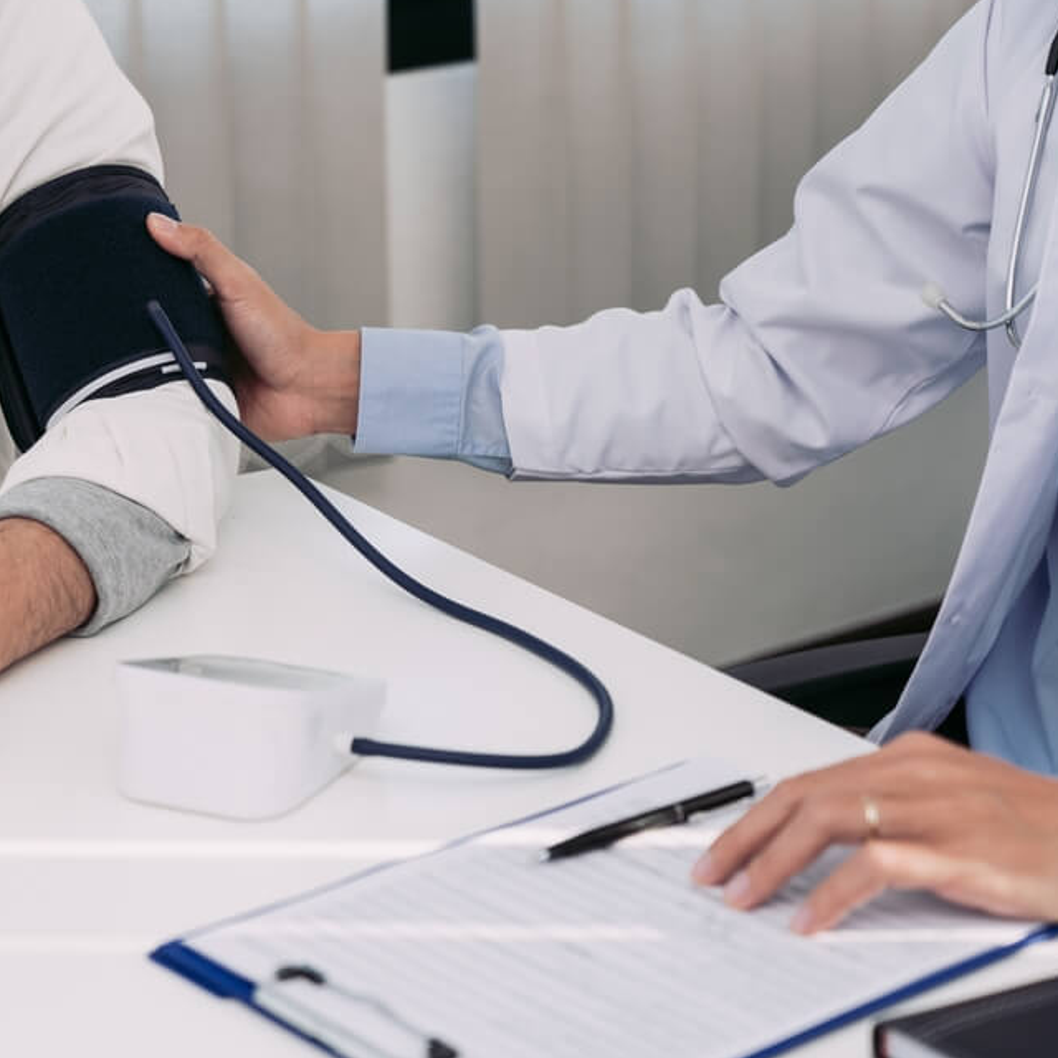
Q1. Estimate the real-world distance between the light blue sleeve seen at (433, 395) and the black pen seen at (648, 820).
A1. about 0.47 m

Q2. Which sits in front relative to the camera, the black pen seen at (648, 820) or the shirt cuff seen at (98, 539)?
A2. the black pen

Q3. Before the grasp: does the shirt cuff seen at (98, 539) fit within a 0.04 m grip aperture?
A3. no

Q4. the light blue sleeve seen at (433, 395) how wide
A4. about 0.08 m

